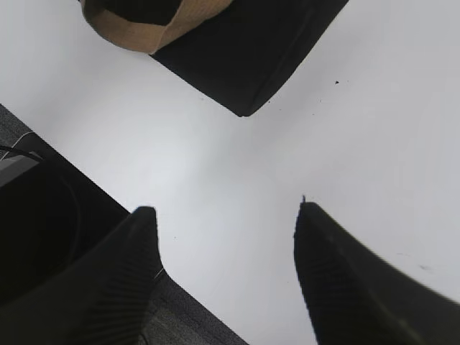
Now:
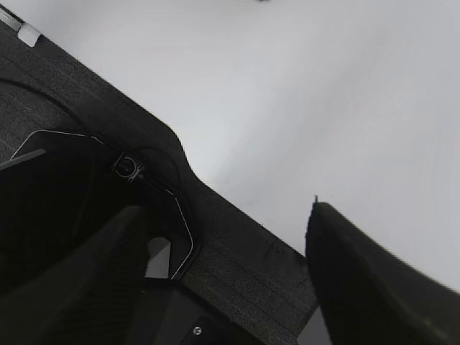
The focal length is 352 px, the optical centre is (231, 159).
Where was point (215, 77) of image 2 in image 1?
[198, 185]
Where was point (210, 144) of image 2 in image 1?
[189, 245]
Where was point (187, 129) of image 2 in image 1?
[168, 230]
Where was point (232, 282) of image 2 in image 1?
hidden
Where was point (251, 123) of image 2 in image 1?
[227, 229]
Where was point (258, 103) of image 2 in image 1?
[235, 211]
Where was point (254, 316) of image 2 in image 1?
hidden
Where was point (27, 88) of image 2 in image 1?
hidden
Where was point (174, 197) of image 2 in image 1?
hidden
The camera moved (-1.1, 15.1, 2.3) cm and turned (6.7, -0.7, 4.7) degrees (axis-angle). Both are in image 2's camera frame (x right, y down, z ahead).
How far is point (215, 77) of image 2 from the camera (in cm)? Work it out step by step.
In image 1: (198, 185)
Lens distortion: small
With the camera's turn undone = (198, 185) rotated by (-6.7, 0.7, -4.7) degrees = (206, 229)
Parallax in y = 229 - 77 = 152 px
Pixels from centre = 229 - 159 = 70 px
Depth = (focal length * move down - pixels from centre * move ahead) / parallax = (352 * 15.1 - 70 * 2.3) / 152 = (5315.2 - 161) / 152 = 5154.2 / 152 = 33.9 cm
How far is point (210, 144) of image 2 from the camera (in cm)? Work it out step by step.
In image 1: (189, 245)
Lens distortion: small
With the camera's turn undone = (189, 245) rotated by (-6.7, 0.7, -4.7) degrees = (201, 293)
Parallax in y = 293 - 144 = 149 px
Pixels from centre = 293 - 159 = 134 px
Depth = (focal length * move down - pixels from centre * move ahead) / parallax = (352 * 15.1 - 134 * 2.3) / 149 = (5315.2 - 308.2) / 149 = 5007 / 149 = 33.6 cm
